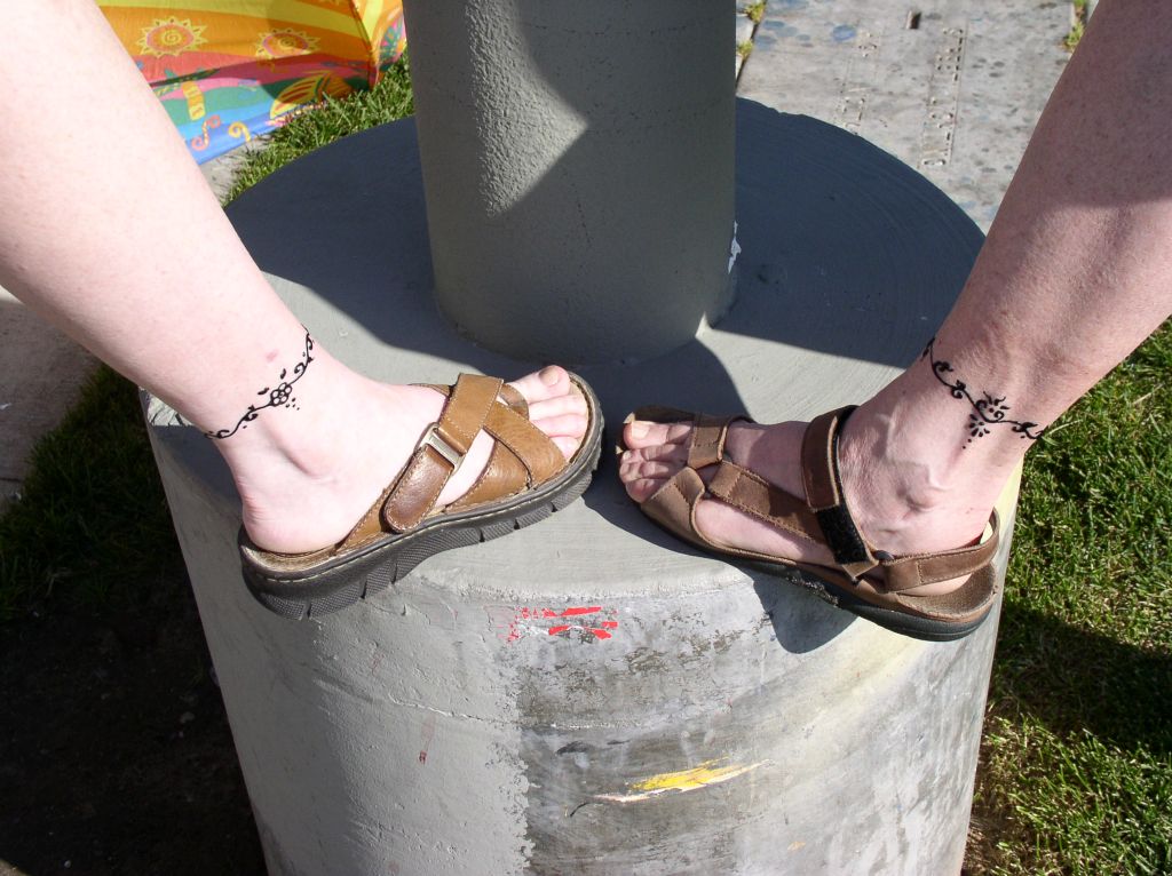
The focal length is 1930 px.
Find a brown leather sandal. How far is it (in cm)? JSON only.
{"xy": [825, 526], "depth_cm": 119.8}
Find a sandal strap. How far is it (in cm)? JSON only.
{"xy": [832, 494], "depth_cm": 119.3}
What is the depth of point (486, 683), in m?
1.224
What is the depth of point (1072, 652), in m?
1.765
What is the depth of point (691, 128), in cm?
126.2
